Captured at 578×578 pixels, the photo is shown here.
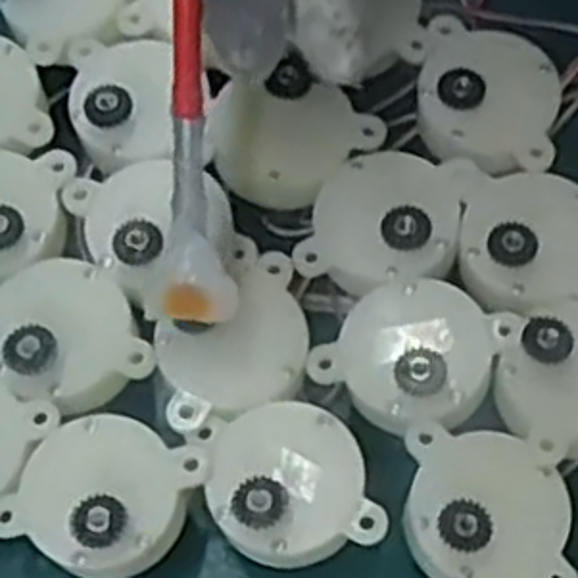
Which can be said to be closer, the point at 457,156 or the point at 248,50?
the point at 248,50

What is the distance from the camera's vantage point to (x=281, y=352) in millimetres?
256

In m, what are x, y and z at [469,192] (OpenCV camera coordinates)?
(0.040, -0.021, 0.274)

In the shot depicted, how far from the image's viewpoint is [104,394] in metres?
0.253

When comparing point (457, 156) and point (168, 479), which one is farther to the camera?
point (457, 156)

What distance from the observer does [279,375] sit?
10.01 inches

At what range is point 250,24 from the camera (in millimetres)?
221

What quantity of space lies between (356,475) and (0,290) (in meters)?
0.087

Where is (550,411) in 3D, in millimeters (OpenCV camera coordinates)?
(54, 25, 249)

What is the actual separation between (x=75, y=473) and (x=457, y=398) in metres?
0.080

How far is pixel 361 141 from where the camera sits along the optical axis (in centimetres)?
28.0

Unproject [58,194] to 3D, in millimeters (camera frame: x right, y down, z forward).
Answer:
(-51, -21, 276)

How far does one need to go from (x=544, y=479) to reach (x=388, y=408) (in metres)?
0.035

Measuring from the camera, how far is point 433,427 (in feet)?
0.813

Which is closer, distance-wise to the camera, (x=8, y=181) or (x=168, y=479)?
(x=168, y=479)

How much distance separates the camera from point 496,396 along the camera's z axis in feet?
0.822

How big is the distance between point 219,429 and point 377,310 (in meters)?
0.043

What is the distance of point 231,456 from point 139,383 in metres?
0.025

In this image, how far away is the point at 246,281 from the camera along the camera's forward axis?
0.869ft

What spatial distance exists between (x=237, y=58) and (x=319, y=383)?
7.1 centimetres

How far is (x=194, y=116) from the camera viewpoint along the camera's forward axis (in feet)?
0.765
